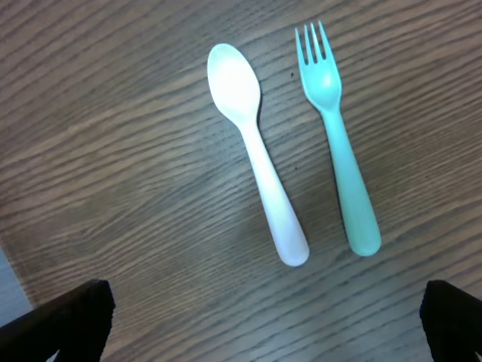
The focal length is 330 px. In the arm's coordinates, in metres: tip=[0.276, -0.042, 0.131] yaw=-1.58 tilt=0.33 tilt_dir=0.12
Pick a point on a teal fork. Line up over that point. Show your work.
Teal fork: pixel (319, 71)
Spot straight below the gripper: (271, 210)
Offset right in the image ≈ 0.031 m
Offset up in the image ≈ 0.093 m
Image right, in the arm's axes = (cos(yaw), sin(yaw)) = (cos(-1.58), sin(-1.58)) = (-0.009, -1.000)
Image up, in the arm's axes = (-sin(yaw), cos(yaw)) = (1.000, -0.009)
Move = offset right * image right + offset up * image up = 0.031 * (-0.009, -1.000) + 0.093 * (1.000, -0.009) = (0.093, -0.032) m
Goal = tip + move = (0.276, -0.042) + (0.093, -0.032) = (0.369, -0.074) m
Length of the move = sqrt(0.093^2 + (-0.032)^2) = 0.098 m
Already lined up (within 0.02 m)? 0.098 >= 0.02, so no
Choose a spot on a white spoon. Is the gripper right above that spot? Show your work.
White spoon: pixel (232, 79)
Spot straight below the gripper: (271, 210)
Offset right in the image ≈ -0.027 m
Offset up in the image ≈ 0.088 m
Image right, in the arm's axes = (cos(yaw), sin(yaw)) = (cos(-1.58), sin(-1.58)) = (-0.009, -1.000)
Image up, in the arm's axes = (-sin(yaw), cos(yaw)) = (1.000, -0.009)
Move = offset right * image right + offset up * image up = -0.027 * (-0.009, -1.000) + 0.088 * (1.000, -0.009) = (0.088, 0.026) m
Goal = tip + move = (0.276, -0.042) + (0.088, 0.026) = (0.364, -0.016) m
Length of the move = sqrt(0.088^2 + 0.026^2) = 0.092 m
Lined up (within 0.02 m)? 0.092 >= 0.02, so no
